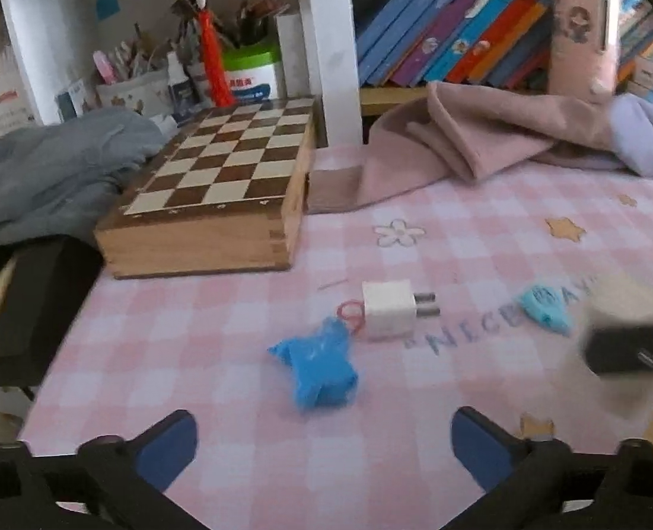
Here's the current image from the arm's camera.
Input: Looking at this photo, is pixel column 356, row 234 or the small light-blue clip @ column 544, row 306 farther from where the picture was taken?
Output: pixel column 356, row 234
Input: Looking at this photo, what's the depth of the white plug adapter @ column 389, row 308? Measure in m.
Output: 0.245 meters
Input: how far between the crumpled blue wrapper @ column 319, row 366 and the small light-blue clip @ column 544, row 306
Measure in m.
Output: 0.145 meters
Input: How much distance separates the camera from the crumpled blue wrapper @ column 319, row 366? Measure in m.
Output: 0.220 meters
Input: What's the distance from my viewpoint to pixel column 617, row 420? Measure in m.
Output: 0.191 meters
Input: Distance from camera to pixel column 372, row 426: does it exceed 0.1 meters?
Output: yes
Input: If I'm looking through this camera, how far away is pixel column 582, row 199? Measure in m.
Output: 0.369 meters
